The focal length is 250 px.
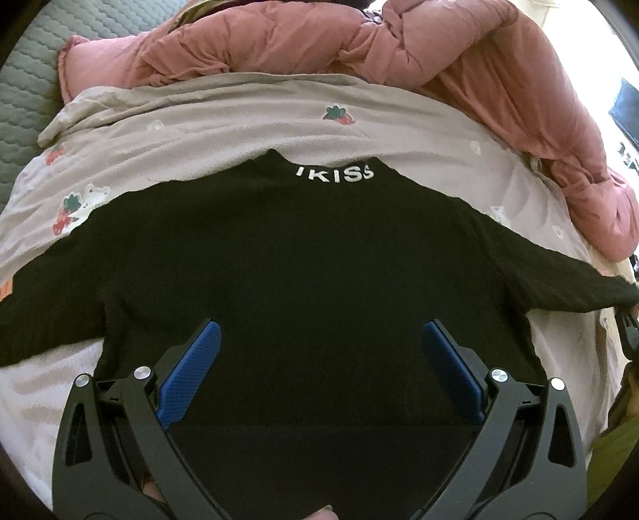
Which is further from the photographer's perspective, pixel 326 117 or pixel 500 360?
pixel 326 117

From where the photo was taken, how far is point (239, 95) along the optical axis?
35.9 cm

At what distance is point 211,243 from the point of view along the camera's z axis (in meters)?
0.196

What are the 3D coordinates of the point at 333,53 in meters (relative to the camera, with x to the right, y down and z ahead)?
(0.028, -0.392, 0.362)

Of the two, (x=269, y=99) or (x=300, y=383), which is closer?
(x=300, y=383)

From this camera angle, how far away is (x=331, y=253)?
0.204 m

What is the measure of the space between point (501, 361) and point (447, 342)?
151 mm

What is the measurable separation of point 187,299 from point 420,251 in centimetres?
20.8

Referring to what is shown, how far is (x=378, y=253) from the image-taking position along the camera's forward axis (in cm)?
21.1

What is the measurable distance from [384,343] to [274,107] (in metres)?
0.363

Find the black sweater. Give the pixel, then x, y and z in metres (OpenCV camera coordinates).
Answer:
[304, 281], at (-0.011, 0.020, 0.188)

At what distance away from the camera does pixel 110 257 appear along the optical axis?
166 mm

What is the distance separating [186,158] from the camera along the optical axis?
0.259 meters

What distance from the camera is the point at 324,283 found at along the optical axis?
18.8 centimetres

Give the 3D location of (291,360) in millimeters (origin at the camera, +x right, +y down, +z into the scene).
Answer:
(-18, 69, 151)

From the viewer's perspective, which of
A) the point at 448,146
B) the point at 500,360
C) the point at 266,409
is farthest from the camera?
the point at 448,146

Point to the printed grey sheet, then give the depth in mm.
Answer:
[223,119], 314 mm

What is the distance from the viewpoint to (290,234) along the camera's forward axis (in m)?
0.210

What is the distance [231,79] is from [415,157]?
1.154 ft
